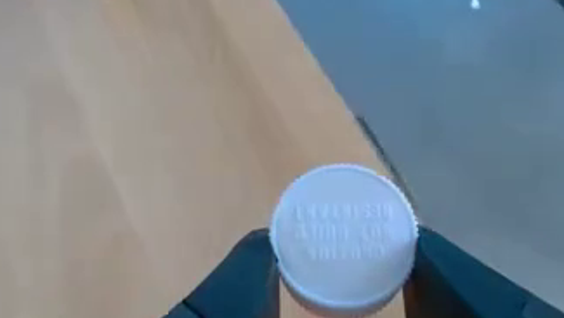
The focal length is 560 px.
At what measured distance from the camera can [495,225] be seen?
1323mm

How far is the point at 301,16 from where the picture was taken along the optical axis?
156.0 cm

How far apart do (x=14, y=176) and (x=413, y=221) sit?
0.669ft

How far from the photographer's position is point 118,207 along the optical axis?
24.3 cm

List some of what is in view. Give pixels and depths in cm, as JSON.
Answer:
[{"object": "small medicine bottle", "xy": [344, 240], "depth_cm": 9.6}]

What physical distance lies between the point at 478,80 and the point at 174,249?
1431 mm

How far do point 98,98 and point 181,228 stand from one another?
0.078m

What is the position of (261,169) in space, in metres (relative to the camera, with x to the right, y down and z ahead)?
(-0.009, 0.005, 0.257)

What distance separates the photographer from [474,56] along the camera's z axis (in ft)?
5.113

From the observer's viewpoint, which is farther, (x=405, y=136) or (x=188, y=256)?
(x=405, y=136)

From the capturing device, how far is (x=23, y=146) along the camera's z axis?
0.830 ft

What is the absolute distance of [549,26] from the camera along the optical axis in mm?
1640

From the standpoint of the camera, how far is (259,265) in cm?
8.8

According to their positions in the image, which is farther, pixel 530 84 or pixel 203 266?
pixel 530 84

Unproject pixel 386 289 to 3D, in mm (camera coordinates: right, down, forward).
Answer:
(17, 22, 93)

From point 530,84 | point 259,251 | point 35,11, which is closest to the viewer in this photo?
point 259,251

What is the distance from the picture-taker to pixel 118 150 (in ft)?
0.839

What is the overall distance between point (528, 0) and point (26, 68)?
171.1 cm
